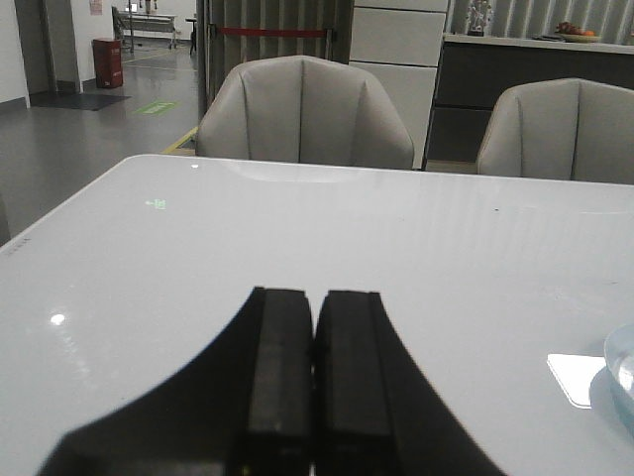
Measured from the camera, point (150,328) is 43 cm away.
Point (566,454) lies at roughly 32 cm from the camera.
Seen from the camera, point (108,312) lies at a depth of 44 cm.
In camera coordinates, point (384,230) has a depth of 65 cm.
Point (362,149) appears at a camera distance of 112 cm.
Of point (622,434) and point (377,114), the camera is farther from point (377,114).
